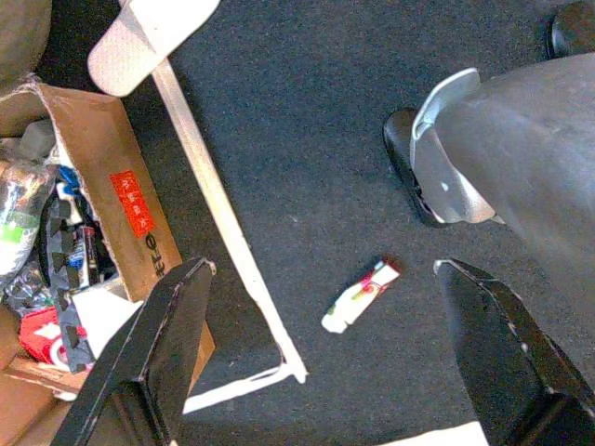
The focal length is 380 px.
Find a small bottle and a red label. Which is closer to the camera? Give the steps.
Small bottle: pixel (358, 296), depth ≈ 61.9 cm
Red label: pixel (125, 181), depth ≈ 52.9 cm
Comparison: 52.9 < 61.9
Answer: red label
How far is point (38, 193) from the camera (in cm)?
55.3
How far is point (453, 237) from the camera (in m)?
0.602
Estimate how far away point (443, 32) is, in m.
0.544
